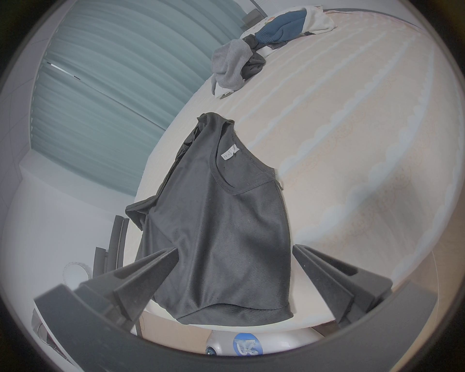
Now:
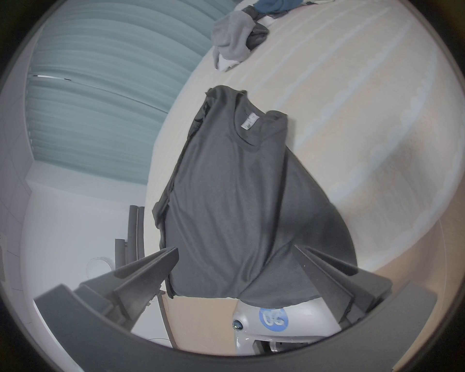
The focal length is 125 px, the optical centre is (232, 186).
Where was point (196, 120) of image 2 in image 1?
[185, 144]
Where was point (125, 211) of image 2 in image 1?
[110, 221]
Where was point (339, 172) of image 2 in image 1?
[309, 213]
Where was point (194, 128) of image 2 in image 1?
[183, 151]
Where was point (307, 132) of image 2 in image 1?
[282, 168]
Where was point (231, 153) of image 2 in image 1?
[210, 182]
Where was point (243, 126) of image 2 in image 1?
[222, 155]
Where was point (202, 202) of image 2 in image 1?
[178, 227]
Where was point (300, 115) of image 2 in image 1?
[278, 150]
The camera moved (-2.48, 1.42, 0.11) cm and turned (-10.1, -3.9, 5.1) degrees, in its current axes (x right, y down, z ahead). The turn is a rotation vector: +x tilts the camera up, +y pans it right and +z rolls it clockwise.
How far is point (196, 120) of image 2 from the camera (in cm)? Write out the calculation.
Match in image 1: (185, 144)
Lens distortion: too large to triangulate
Estimated depth ≈ 31.9 cm
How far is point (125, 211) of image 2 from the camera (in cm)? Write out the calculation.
Match in image 1: (110, 221)
Lens distortion: too large to triangulate
Estimated depth ≈ 195.2 cm
